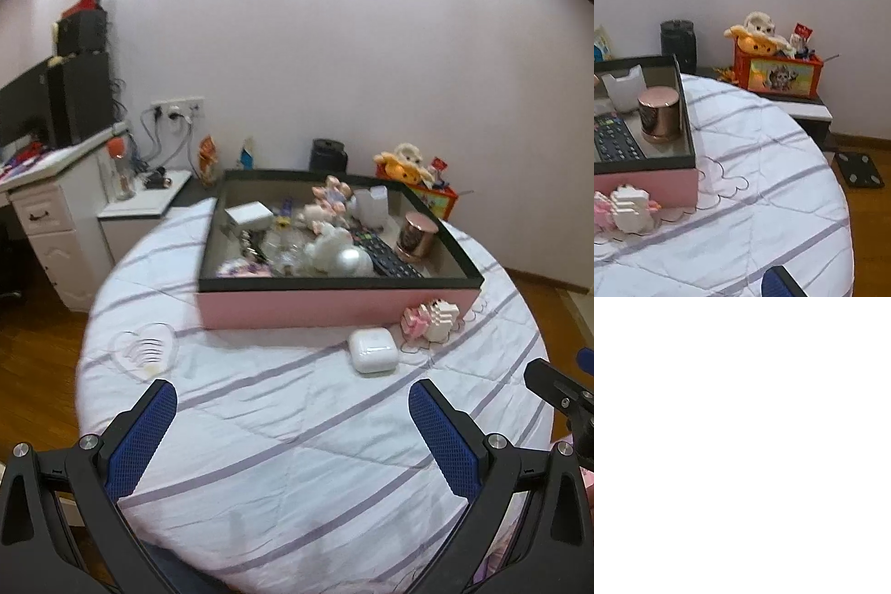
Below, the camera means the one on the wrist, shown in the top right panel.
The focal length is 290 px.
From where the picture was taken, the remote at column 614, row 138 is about 29.2 centimeters away.
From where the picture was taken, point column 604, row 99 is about 38.3 centimeters away.
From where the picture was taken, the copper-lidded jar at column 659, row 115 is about 29.6 centimeters away.
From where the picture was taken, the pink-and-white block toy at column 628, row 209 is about 20.7 centimeters away.
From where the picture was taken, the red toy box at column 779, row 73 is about 105.5 centimeters away.
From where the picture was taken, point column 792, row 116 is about 102.3 centimeters away.
